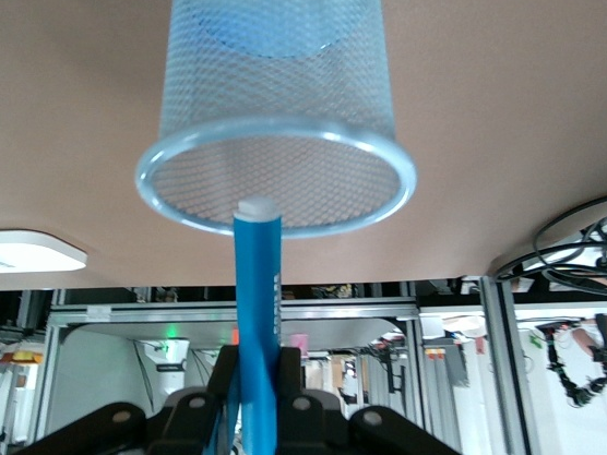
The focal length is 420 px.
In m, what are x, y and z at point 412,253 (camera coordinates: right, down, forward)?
(0.149, 0.036, 0.587)

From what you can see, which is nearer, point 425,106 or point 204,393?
point 204,393

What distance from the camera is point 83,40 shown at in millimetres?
195

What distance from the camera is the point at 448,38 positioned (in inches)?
8.00

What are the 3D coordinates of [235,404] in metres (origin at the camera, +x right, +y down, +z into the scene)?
(-0.023, 0.059, 0.141)

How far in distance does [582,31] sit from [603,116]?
96mm

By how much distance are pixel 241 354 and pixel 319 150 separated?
0.285 feet

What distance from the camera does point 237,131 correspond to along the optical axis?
3.96 inches

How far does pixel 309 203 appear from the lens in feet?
0.577

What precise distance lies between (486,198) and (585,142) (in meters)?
0.105

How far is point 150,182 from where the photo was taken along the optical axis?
0.432 feet

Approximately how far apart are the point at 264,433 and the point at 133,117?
0.198 metres

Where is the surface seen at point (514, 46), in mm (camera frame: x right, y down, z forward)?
(105, -90, 210)

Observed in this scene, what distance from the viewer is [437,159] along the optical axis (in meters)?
0.324

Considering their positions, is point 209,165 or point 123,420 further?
point 209,165

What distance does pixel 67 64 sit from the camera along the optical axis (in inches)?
8.24

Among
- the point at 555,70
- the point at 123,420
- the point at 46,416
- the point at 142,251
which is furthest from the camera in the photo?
the point at 46,416

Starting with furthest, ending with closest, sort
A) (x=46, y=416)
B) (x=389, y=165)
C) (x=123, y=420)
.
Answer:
(x=46, y=416), (x=389, y=165), (x=123, y=420)

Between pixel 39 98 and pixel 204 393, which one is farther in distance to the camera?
pixel 39 98

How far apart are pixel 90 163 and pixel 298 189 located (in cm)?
20.5

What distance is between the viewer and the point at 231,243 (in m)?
0.514

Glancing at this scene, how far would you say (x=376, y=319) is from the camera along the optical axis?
4.720 ft

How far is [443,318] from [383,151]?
4.688 feet
